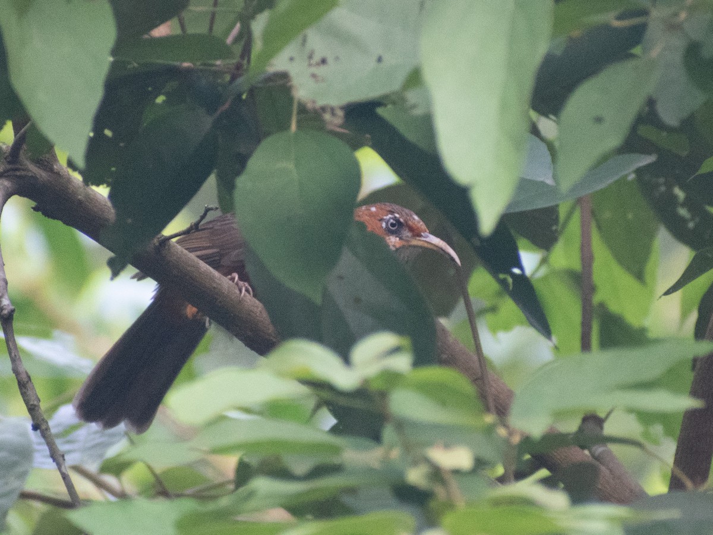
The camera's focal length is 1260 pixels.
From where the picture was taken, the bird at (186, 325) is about 75.4 centimeters away.
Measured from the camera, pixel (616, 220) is 61.1 centimeters away.
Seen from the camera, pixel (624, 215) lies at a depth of 60.9 centimeters.
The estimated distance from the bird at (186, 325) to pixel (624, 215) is 27.8 centimeters.
